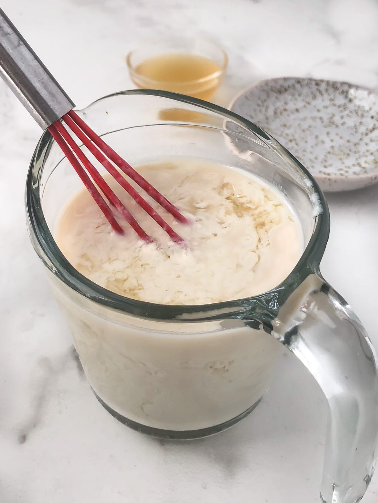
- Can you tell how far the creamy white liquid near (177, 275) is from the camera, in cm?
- 35.8 centimetres
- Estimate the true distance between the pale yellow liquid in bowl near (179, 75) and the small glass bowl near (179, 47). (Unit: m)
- 0.030 metres
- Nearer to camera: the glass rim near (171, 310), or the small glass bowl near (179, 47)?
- The glass rim
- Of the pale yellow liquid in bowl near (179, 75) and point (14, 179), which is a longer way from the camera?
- The pale yellow liquid in bowl near (179, 75)
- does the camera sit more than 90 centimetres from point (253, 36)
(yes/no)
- No
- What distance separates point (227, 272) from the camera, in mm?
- 361 millimetres
